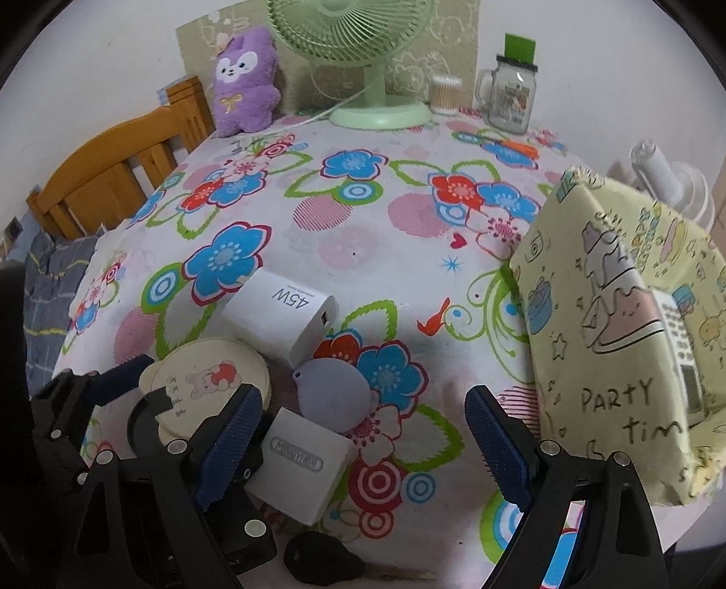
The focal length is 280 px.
depth reading for the surface at 441,516 (cm) ... 10.4
depth reading for the surface at 220,494 (cm) ... 6.2
depth reading for the surface at 209,139 (cm) ... 44.9
